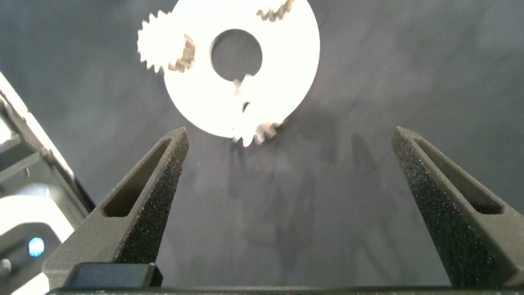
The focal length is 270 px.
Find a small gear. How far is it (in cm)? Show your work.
Position in the image: (166, 47)
Edge pixels: (137, 42), (192, 40)
Apparent span = sqrt((192 - 137)^2 + (42 - 40)^2) = 55 px
Real span ≈ 4.4 cm
Distance = focal length * real span / apparent span = 270 * 4.4 / 55 = 21.6 cm
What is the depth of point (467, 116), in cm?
20.6
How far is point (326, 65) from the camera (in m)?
0.223
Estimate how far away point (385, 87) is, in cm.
21.5
